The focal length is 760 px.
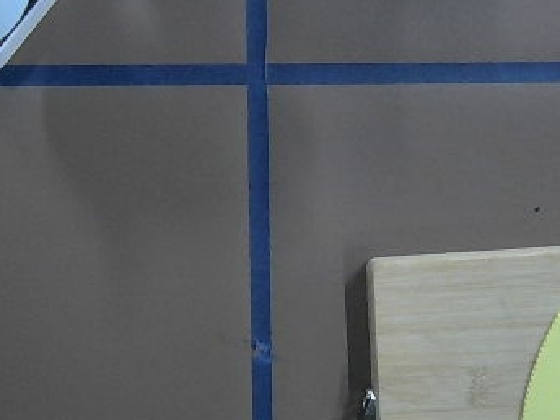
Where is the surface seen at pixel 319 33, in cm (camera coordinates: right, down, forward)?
(1.9, -8.5, 36.6)

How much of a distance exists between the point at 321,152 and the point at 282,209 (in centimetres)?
3.4

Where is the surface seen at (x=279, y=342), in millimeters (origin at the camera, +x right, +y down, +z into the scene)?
(0, 65, 370)

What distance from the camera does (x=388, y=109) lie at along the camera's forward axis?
368 mm

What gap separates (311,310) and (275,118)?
0.095m

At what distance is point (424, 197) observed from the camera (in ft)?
1.209

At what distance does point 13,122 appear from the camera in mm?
367

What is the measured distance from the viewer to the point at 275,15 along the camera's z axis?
14.41 inches

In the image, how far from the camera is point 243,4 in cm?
36.6

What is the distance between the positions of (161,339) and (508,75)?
0.213 meters

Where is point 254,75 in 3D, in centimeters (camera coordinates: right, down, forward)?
(-1.2, -6.5, 36.7)

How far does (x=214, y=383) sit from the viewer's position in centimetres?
37.1

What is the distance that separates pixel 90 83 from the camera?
1.204ft

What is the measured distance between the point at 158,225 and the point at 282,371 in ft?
0.307

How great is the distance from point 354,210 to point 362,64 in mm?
71

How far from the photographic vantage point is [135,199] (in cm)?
36.8

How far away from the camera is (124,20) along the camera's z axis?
14.41 inches
